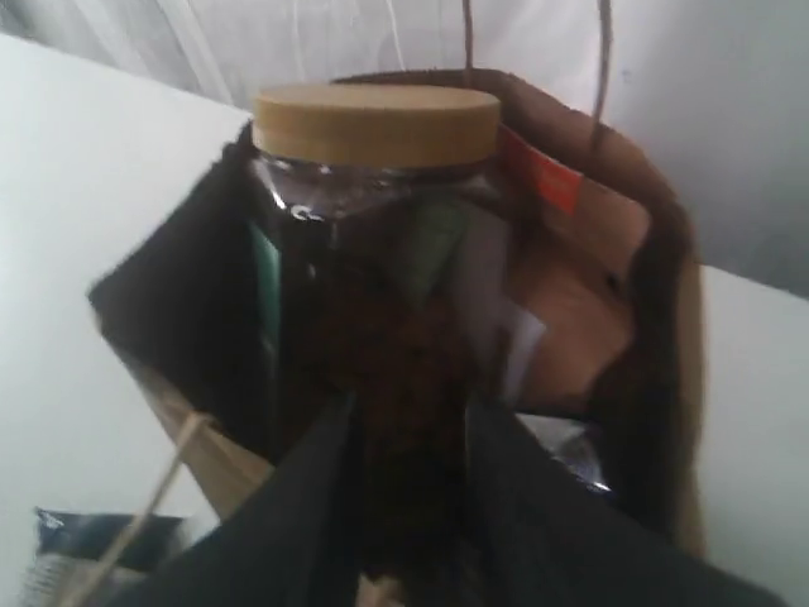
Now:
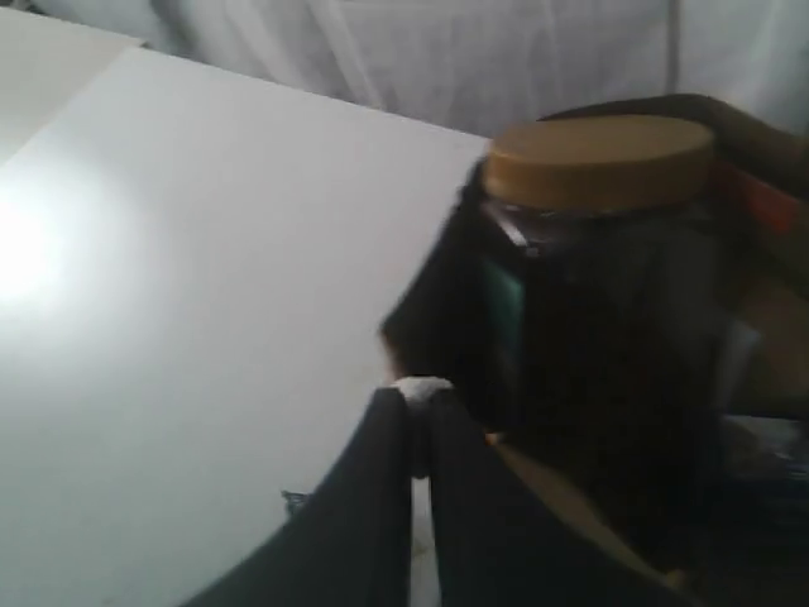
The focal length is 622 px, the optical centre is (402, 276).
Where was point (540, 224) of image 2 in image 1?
[305, 183]
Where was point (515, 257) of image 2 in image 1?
[272, 220]
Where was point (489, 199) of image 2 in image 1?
[258, 156]
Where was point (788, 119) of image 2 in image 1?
hidden
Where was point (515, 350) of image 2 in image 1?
[274, 336]
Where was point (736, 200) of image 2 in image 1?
[525, 177]
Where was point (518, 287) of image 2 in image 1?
[277, 255]
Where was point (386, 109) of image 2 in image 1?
[236, 108]
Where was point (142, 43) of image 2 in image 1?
out of view
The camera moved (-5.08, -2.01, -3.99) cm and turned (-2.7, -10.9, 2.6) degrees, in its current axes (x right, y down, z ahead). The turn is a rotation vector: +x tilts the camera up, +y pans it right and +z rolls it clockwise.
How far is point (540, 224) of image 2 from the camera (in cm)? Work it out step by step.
Same point in image 1: (305, 183)
Lens distortion: small
Without the rotation = (305, 183) rotated by (2.7, 10.9, -2.6) degrees = (419, 156)
Parallax in x = 419 - 540 = -121 px
Pixels from centre = 419 - 402 = 17 px
Depth = (focal length * move right - pixels from centre * move ahead) / parallax = (622 * (-5.08) - 17 * (-3.99)) / (-121) = (-3159.76 - (-67.83)) / (-121) = -3091.93 / (-121) = 25.6 cm
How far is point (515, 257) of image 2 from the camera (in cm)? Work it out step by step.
Same point in image 1: (272, 220)
Lens distortion: small
Without the rotation = (272, 220) rotated by (2.7, 10.9, -2.6) degrees = (389, 195)
Parallax in x = 389 - 515 = -126 px
Pixels from centre = 389 - 402 = -13 px
Depth = (focal length * move right - pixels from centre * move ahead) / parallax = (622 * (-5.08) - (-13) * (-3.99)) / (-126) = (-3159.76 - 51.87) / (-126) = -3211.63 / (-126) = 25.5 cm
